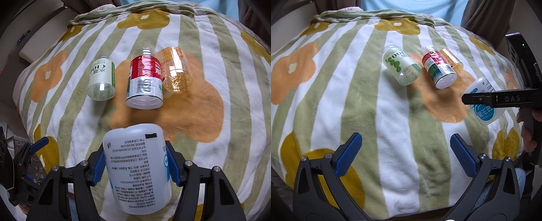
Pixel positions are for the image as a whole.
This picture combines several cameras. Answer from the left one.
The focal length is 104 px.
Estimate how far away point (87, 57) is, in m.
0.33
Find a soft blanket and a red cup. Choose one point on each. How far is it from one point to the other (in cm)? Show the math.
Soft blanket: at (211, 56), depth ~ 18.9 cm
Red cup: at (145, 80), depth ~ 16.0 cm
Difference in the image plane ~ 21.9 cm
Depth difference = 18.9 - 16.0 = 2.9 cm
Straight-line distance = sqrt(difference in the image plane**2 + depth difference**2) = sqrt(21.9**2 + 2.9**2) = 22.1 cm
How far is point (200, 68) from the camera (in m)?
0.19
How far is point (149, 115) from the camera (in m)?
0.20
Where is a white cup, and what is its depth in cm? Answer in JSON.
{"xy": [137, 168], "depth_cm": 7.0}
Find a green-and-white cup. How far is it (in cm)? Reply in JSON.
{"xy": [101, 80], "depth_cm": 18.5}
